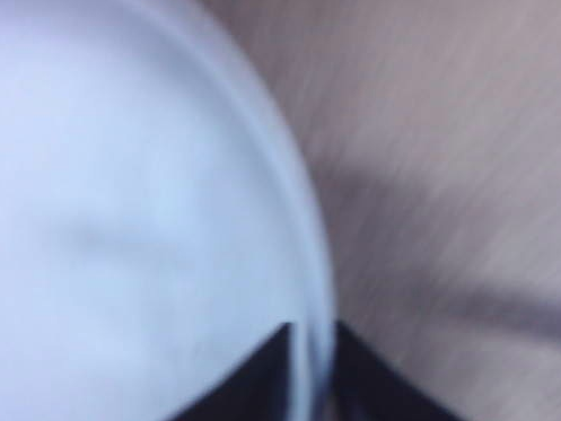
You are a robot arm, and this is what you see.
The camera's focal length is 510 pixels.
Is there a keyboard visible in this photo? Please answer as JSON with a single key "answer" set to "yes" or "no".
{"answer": "no"}
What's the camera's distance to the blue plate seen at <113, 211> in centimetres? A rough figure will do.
About 15 centimetres.
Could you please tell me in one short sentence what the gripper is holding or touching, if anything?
The gripper's dark fingers appear to be at the rim of a pale, round, plate-like object.
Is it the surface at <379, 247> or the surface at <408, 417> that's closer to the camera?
The surface at <408, 417>.
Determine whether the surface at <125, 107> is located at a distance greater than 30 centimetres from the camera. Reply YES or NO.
NO.
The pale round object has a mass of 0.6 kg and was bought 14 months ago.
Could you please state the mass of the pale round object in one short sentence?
The pale round object has a mass of 0.6 kg.
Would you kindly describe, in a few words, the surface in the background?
A blurry brownish surface
